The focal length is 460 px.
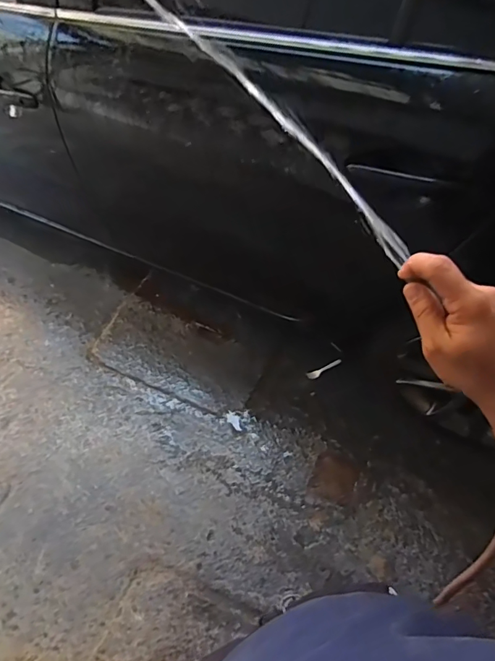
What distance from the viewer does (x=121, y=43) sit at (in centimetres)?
102.9

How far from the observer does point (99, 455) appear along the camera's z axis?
1.48 meters

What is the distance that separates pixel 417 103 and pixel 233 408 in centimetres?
103.4

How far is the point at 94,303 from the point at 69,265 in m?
0.25

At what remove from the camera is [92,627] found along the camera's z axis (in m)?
1.23

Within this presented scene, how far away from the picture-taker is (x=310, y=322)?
1.57m

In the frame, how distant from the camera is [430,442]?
140.5 cm

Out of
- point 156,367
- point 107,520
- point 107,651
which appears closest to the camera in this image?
point 107,651

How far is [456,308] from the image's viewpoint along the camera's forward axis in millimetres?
352

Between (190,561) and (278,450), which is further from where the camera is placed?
(278,450)

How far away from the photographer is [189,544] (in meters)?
1.32

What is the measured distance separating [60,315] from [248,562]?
1118 millimetres

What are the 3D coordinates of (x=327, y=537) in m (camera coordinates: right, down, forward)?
(0.232, 0.603, 1.295)

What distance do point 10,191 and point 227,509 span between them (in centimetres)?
129.9

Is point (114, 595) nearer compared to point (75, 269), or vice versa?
point (114, 595)

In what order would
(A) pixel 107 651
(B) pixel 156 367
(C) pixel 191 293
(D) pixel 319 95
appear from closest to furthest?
(D) pixel 319 95 → (A) pixel 107 651 → (B) pixel 156 367 → (C) pixel 191 293

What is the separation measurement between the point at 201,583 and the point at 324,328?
2.835 ft

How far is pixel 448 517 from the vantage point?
1.32m

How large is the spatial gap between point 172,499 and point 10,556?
48.3cm

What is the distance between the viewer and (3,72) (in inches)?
47.02

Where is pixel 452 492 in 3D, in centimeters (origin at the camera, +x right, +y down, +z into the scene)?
(62.8, 49.9, 135.2)

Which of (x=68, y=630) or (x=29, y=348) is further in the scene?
(x=29, y=348)

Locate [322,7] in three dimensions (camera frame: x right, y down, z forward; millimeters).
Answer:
(298, -1256, 1901)
